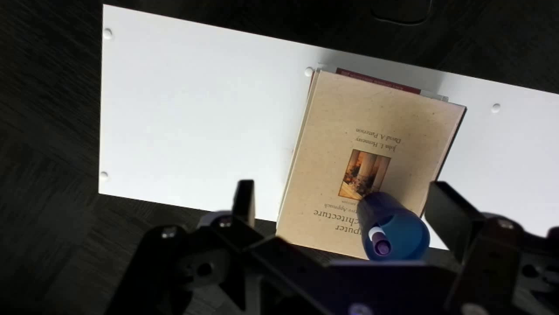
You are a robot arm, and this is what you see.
<question>Tell me the distance from the viewpoint to pixel 39,50.</question>
<answer>106.6 centimeters</answer>
<question>Locate a marker with one point.</question>
<answer>379,242</answer>
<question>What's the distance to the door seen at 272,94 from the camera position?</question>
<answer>I'd need a view that shows the door, and this one doesn't.</answer>
<question>Which sits further from the lens, pixel 25,164 or the white table seen at 192,110?</question>
<answer>Pixel 25,164</answer>
